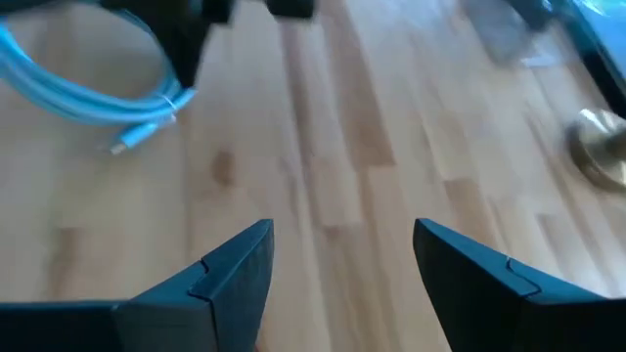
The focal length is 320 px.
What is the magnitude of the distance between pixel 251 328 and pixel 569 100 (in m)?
0.468

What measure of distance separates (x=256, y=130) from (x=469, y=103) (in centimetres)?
23.6

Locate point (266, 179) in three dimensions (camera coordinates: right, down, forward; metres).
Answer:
(-0.044, 0.002, 0.262)

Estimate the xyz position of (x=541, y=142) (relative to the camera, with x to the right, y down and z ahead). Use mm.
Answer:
(246, -39, 348)

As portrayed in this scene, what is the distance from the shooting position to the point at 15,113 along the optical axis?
0.237m

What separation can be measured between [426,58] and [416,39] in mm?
28

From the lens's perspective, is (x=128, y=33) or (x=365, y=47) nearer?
(x=128, y=33)

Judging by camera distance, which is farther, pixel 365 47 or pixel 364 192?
pixel 365 47

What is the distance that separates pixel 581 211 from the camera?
1.056 feet

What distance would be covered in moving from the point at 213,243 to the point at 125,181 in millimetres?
82

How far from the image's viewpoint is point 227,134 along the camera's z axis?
0.270 m

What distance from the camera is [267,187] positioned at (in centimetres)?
25.9

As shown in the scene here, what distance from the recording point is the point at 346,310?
235 millimetres

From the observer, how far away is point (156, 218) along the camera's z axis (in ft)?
0.759

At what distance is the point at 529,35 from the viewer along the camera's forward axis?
0.387 m

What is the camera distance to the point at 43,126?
23.8cm

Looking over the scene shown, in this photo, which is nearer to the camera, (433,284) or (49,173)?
(433,284)
